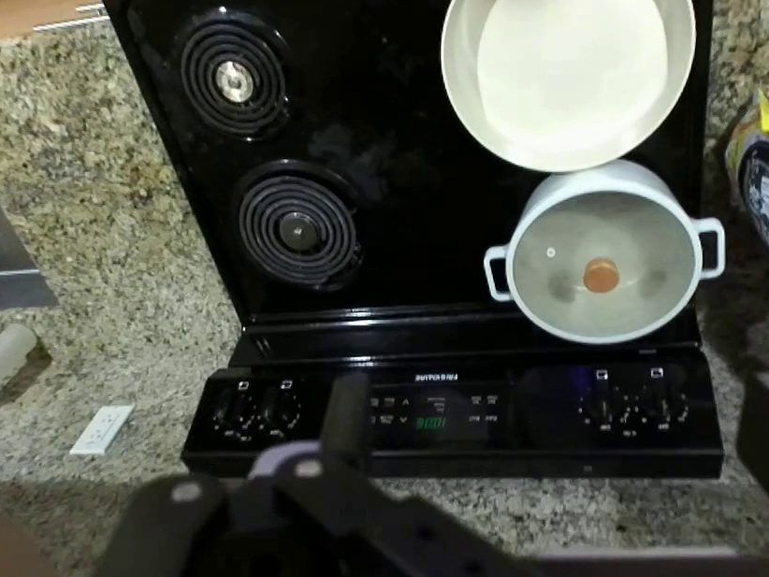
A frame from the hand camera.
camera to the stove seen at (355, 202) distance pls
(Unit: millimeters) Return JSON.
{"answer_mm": 1023}
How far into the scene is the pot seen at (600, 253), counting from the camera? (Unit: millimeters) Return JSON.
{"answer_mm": 913}
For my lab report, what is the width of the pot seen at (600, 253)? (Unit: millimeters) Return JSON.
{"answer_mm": 254}
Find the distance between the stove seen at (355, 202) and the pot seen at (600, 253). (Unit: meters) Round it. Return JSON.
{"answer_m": 0.37}
